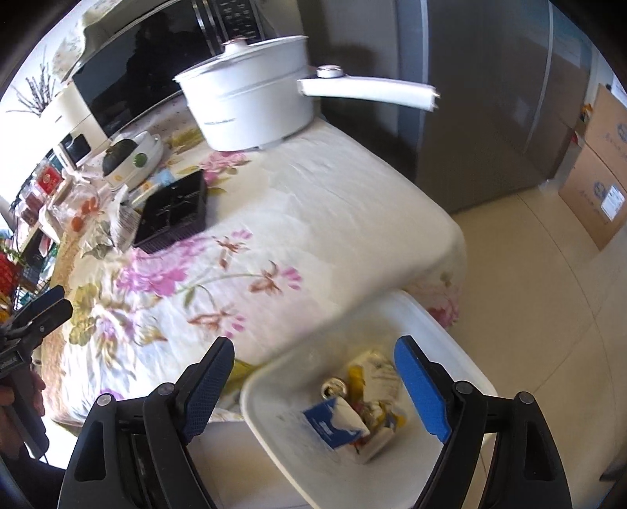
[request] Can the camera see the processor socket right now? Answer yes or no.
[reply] No.
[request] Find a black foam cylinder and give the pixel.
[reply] Black foam cylinder not visible.
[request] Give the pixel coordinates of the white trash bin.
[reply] [418, 326]
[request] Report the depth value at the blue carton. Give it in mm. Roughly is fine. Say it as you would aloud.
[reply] Three hundred thirty-six millimetres.
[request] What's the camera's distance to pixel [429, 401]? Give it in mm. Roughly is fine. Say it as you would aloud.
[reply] Seventy-three millimetres.
